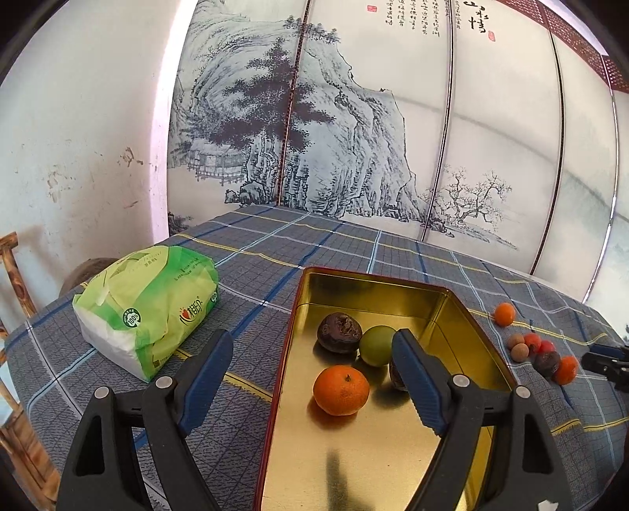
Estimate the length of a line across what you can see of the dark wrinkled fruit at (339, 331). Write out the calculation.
Actual size ≈ 3.7 cm
Opposite edges: (334, 353), (345, 313)
Size in pixels = √((345 - 334)² + (353 - 313)²) = 41 px
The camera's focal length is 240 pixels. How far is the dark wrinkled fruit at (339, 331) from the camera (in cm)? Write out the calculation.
Depth = focal length · actual size / size in pixels = 240 · 3.7 / 41 = 21.7 cm
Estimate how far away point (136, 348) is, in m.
0.131
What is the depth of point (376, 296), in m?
0.264
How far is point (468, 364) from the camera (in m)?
0.185
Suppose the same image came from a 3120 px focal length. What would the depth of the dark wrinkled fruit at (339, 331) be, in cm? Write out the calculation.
Depth = focal length · actual size / size in pixels = 3120 · 3.7 / 41 = 281.6 cm
